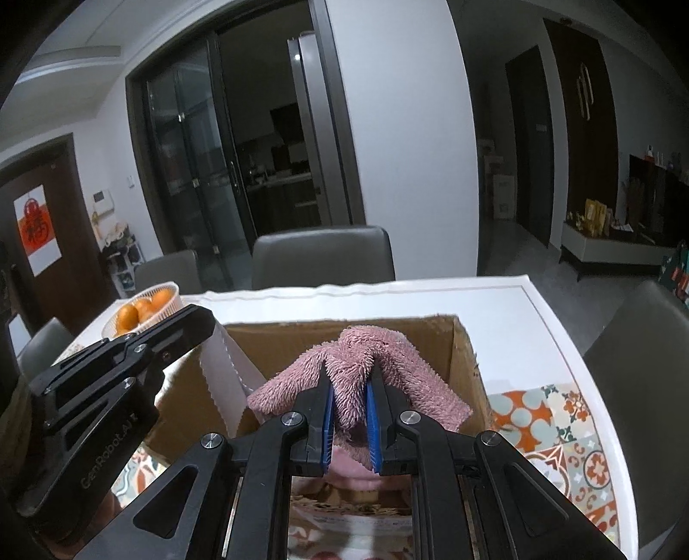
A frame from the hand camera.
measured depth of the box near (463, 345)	177 mm
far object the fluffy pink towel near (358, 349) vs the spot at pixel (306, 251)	the spot at pixel (306, 251)
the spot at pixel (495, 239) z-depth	2427 mm
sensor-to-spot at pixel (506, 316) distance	401 mm
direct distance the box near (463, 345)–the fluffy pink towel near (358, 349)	91 mm
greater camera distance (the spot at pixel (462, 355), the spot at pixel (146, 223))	the spot at pixel (146, 223)
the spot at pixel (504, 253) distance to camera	2154 mm
